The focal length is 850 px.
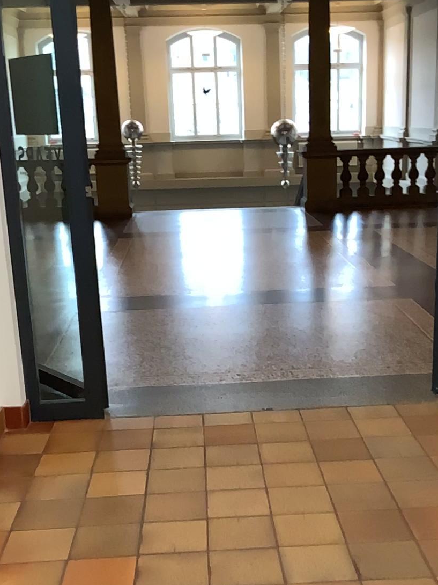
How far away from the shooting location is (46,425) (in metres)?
4.28

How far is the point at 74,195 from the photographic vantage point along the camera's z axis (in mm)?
4353

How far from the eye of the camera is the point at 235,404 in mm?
4542

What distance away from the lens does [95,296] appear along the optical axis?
14.2 feet

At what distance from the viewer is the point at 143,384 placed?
4.85m

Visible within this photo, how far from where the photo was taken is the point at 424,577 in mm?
2789

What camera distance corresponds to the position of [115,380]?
193 inches

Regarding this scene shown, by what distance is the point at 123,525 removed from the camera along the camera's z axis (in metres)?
3.24

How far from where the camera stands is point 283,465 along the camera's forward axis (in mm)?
3744
